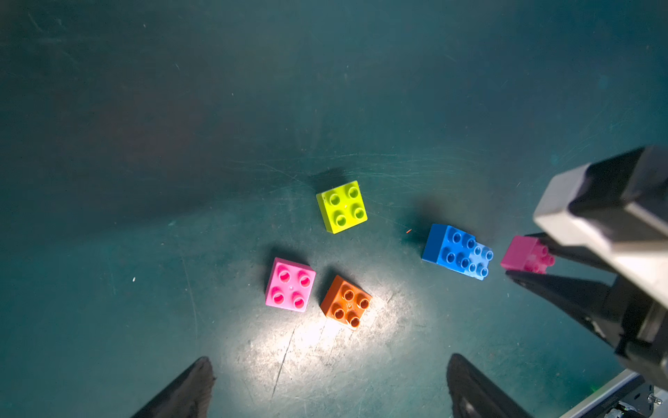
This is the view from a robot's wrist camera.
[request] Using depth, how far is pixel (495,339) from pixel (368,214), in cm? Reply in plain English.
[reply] As the crow flies, pixel (495,339) to pixel (368,214) is 21.5cm.
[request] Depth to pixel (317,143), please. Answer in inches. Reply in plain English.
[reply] Pixel (317,143) has a depth from the camera of 7.5in.
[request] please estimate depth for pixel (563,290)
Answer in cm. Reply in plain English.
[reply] Pixel (563,290) appears at a camera distance of 17.4cm.
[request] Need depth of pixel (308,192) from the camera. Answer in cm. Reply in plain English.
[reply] In this image, the depth of pixel (308,192) is roughly 19.2cm.
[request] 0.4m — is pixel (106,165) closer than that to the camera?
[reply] yep
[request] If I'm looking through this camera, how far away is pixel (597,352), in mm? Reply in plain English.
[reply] The camera sees pixel (597,352) at a depth of 329mm.
